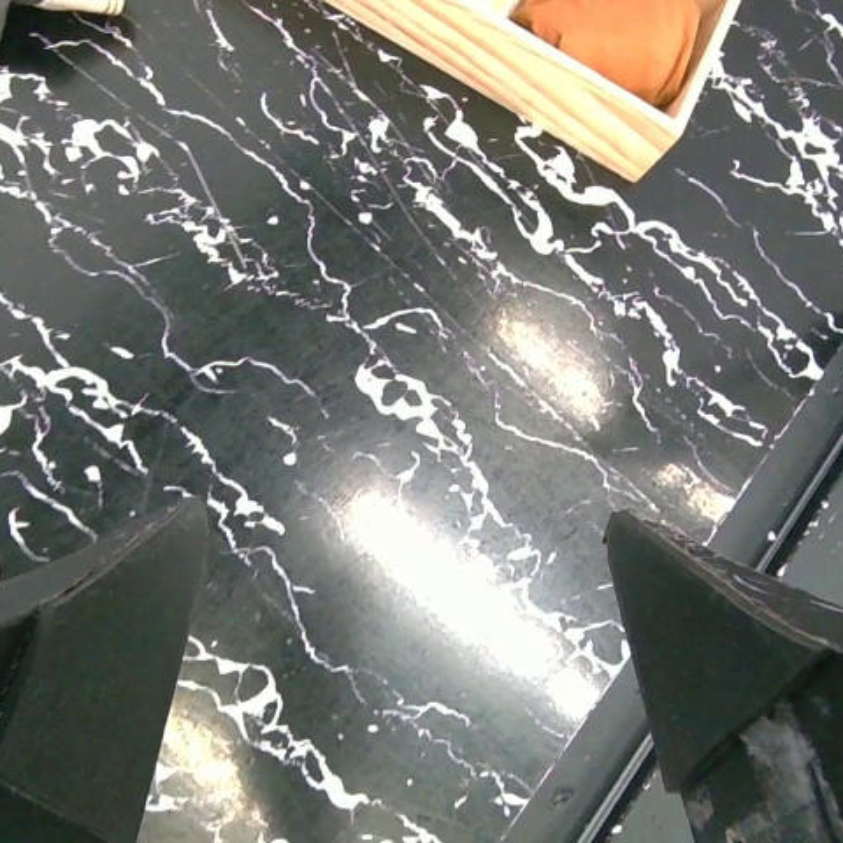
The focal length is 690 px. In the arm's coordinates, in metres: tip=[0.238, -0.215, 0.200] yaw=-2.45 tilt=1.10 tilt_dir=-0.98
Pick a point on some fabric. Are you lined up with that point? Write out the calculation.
Fabric: pixel (636, 43)
Spot straight below the gripper: (335, 553)
Gap right in the image ≈ 0.147 m
Gap up in the image ≈ 0.272 m
Image right, in the arm's axes = (cos(yaw), sin(yaw)) = (cos(-2.45), sin(-2.45)) = (-0.770, -0.638)
Image up, in the arm's axes = (-sin(yaw), cos(yaw)) = (0.638, -0.770)
Move = gap right × image right + gap up × image up = 0.147 × (-0.770, -0.638) + 0.272 × (0.638, -0.770) = (0.060, -0.303) m
Target = tip + move = (0.238, -0.215) + (0.060, -0.303) = (0.298, -0.518) m
Distance to move = √(0.060² + (-0.303)²) = 0.309 m
Lined up (within 0.02 m)? 0.309 ≥ 0.02, so no
